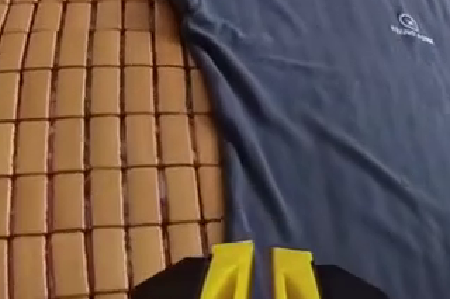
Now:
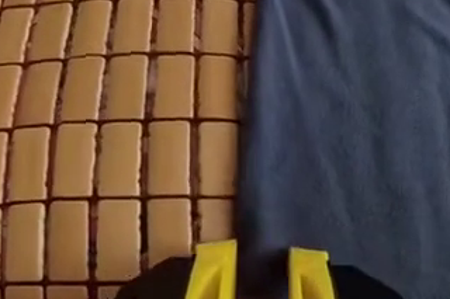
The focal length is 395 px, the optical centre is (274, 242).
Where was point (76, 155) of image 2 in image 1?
[111, 255]
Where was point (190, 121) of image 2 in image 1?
[198, 222]
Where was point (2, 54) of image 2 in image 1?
[26, 164]
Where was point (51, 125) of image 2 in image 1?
[84, 230]
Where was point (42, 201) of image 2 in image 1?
[86, 294]
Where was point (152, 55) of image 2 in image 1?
[160, 167]
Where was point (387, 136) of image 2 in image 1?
[343, 219]
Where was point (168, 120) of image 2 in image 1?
[181, 222]
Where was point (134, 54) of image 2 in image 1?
[145, 167]
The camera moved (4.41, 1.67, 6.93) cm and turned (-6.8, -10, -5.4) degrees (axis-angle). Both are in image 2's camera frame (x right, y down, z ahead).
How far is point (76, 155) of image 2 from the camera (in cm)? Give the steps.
Match in image 1: (111, 255)
Lens distortion: too large to triangulate
Estimated depth ≈ 19.5 cm
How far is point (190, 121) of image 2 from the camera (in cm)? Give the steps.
Match in image 1: (198, 222)
Lens distortion: too large to triangulate
Estimated depth ≈ 21.0 cm
